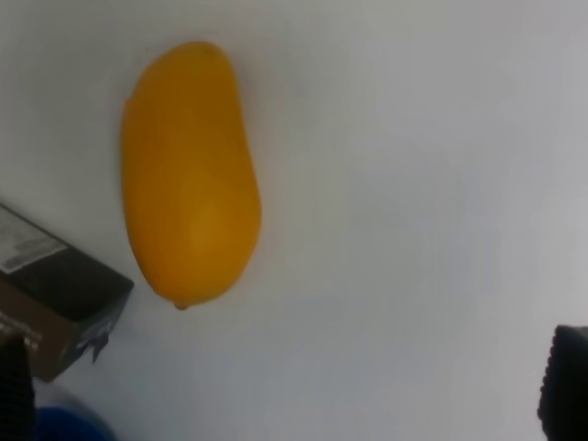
The distance from the camera to the spot at pixel <276, 350> comes out to 340 mm.
The spot at pixel <508, 313> and the spot at pixel <170, 145> sit about 188 mm from each other.
The vector from the spot at pixel <156, 211> to the spot at pixel <509, 201> has a length of 173 mm.
From the look of it, the spot at pixel <132, 33> is 328 mm from the camera.
The straight-line distance between the spot at pixel <276, 350> and the spot at pixel <382, 276> is 72 mm.
Looking through the camera, the spot at pixel <382, 276> is about 325 mm away.
The camera is separated from the spot at pixel <156, 211> by 281 mm.
The spot at pixel <508, 313> sits 318 mm from the camera.
